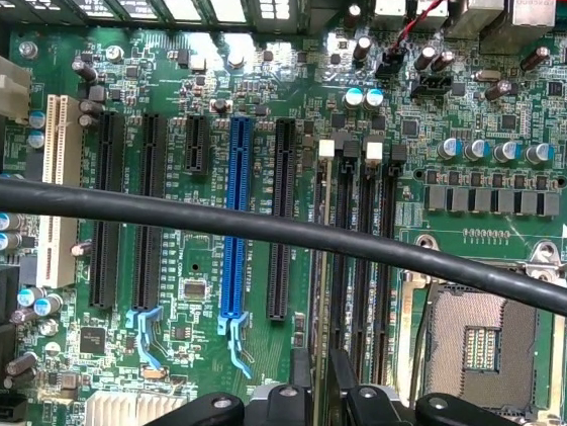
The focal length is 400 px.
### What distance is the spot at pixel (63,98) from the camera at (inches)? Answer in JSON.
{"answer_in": 6.9}

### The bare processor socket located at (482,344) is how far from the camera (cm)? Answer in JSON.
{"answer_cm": 18.2}

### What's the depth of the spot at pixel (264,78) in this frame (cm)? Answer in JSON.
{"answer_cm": 18.9}

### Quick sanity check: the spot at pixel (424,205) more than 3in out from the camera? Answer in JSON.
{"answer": true}

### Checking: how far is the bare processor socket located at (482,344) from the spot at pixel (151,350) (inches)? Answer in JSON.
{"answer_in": 6.1}

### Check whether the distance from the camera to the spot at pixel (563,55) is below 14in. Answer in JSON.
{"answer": true}

